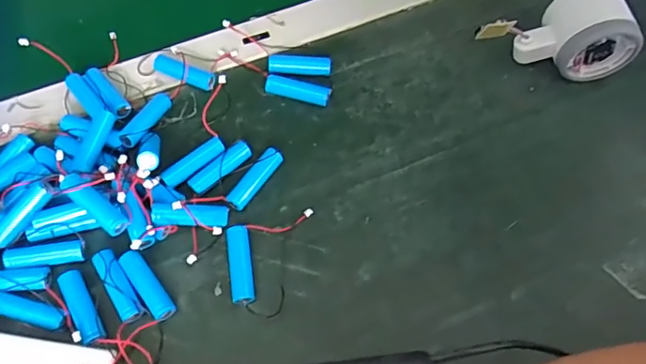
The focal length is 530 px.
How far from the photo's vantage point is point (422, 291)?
1.162 feet

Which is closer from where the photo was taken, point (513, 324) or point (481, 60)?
point (513, 324)

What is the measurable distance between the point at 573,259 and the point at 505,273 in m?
0.05

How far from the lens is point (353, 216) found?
0.38 meters

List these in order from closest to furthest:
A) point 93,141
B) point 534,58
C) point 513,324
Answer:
1. point 513,324
2. point 93,141
3. point 534,58

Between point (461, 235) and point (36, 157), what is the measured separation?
30.9 centimetres

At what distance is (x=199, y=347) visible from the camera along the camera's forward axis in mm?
335

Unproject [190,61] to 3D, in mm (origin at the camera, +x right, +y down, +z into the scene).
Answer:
(-108, -98, 426)

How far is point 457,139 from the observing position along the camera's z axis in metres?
0.40

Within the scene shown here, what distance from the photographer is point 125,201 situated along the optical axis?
1.133 ft

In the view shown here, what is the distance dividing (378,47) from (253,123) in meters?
0.13

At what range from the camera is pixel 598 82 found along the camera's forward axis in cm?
42.4

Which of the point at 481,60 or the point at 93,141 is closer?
the point at 93,141

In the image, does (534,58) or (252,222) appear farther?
(534,58)

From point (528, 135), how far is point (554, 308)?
0.13 metres

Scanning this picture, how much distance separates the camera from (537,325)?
0.34 meters

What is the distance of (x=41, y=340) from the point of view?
319mm

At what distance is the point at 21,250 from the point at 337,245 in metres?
0.21

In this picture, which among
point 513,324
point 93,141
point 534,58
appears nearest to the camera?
point 513,324

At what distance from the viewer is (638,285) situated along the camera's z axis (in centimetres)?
35.3

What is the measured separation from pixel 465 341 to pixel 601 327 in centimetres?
8.4

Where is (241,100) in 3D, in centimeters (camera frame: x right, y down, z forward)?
(-6.5, -6.5, 42.0)

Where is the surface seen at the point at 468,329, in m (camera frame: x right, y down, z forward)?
(0.093, 0.095, 0.341)
